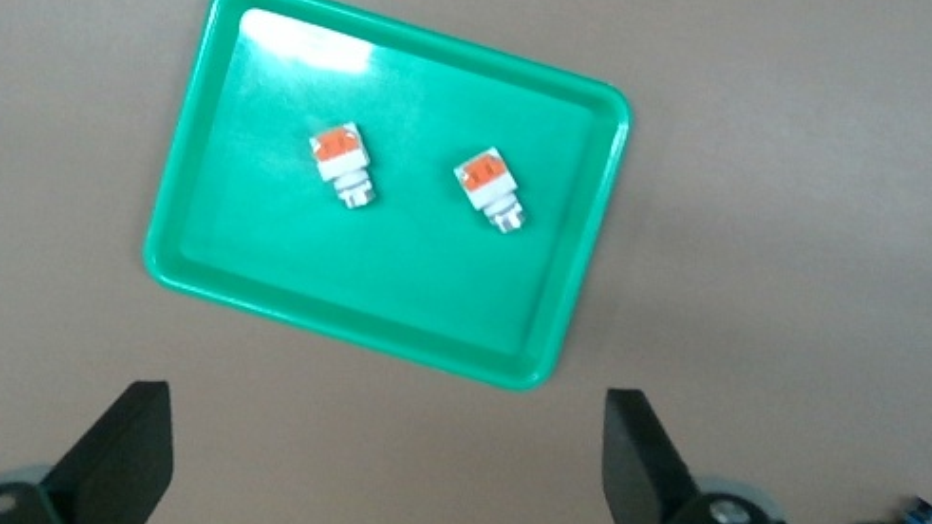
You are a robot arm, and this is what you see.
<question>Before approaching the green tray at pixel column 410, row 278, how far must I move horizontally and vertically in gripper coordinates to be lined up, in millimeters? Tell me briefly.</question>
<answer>Go 10 millimeters to the left and 77 millimeters down.</answer>
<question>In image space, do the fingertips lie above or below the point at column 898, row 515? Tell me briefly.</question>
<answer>The fingertips appear above the point at column 898, row 515 in the photo.</answer>
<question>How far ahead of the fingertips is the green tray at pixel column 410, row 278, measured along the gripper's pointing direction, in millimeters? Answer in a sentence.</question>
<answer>For the fingertips to be even with the green tray at pixel column 410, row 278, the arm must advance 434 millimeters.</answer>
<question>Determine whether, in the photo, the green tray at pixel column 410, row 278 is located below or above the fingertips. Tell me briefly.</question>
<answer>The green tray at pixel column 410, row 278 appears above the fingertips in the photo.</answer>
